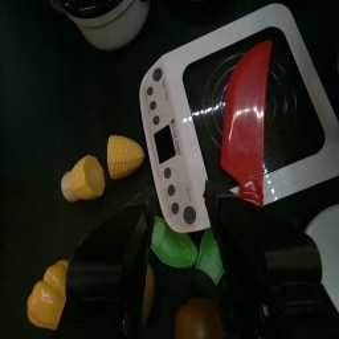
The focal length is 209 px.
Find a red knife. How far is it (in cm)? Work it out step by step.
Location: (249, 113)
Endpoints: (224, 121), (264, 123)
Apparent size = sqrt((264 - 224)^2 + (123 - 121)^2) = 40 px
True size: about 3.5 cm
Depth = focal length * true size / apparent size = 209 * 3.5 / 40 = 18.3 cm
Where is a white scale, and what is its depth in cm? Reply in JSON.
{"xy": [220, 126], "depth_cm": 20.8}
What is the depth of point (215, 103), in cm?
21.4
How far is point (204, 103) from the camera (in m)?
0.217
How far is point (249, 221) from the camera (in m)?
0.089
